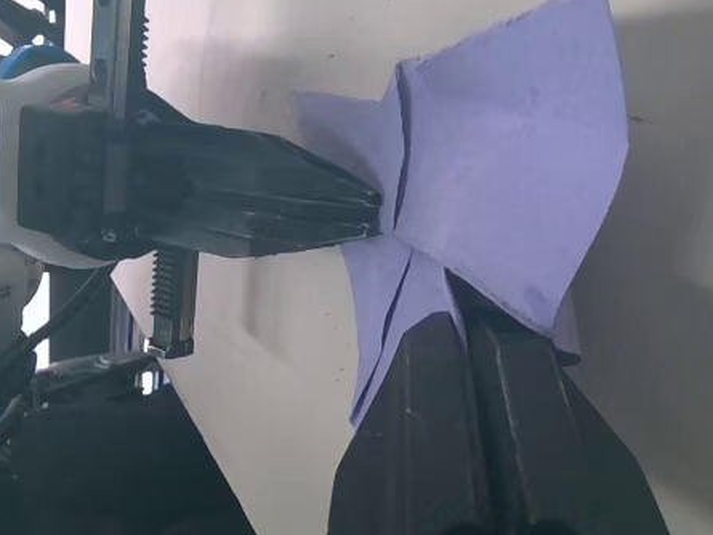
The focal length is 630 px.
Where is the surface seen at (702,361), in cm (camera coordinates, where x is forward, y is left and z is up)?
(8.7, -5.0, -1.4)

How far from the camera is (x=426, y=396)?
0.069 meters

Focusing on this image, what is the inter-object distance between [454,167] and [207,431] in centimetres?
20.6

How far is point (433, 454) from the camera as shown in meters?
0.063

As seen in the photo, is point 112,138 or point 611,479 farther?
point 112,138

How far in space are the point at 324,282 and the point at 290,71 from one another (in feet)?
0.230

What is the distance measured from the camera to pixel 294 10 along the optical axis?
0.198 m

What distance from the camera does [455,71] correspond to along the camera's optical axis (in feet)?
0.372

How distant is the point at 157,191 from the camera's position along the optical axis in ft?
0.599

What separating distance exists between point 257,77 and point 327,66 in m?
0.052

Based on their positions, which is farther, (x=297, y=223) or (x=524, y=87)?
(x=297, y=223)

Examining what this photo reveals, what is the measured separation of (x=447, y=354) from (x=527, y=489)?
0.019 meters

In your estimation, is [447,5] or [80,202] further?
[80,202]

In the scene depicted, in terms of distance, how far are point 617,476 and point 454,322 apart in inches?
1.11

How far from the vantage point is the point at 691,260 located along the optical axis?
0.088 meters

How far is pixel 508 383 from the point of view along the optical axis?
7.0 cm

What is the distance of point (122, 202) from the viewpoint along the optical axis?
18.5 centimetres

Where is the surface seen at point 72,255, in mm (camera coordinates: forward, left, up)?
(201, 87, 4)

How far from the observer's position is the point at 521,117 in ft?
0.312

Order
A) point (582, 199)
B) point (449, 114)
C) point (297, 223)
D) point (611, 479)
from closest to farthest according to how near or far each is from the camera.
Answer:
1. point (611, 479)
2. point (582, 199)
3. point (449, 114)
4. point (297, 223)

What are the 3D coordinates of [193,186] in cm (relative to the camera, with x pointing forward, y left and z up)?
(17.7, 4.4, 2.2)

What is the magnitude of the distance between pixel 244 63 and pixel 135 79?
5.8 cm

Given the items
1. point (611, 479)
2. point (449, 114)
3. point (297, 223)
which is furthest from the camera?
point (297, 223)
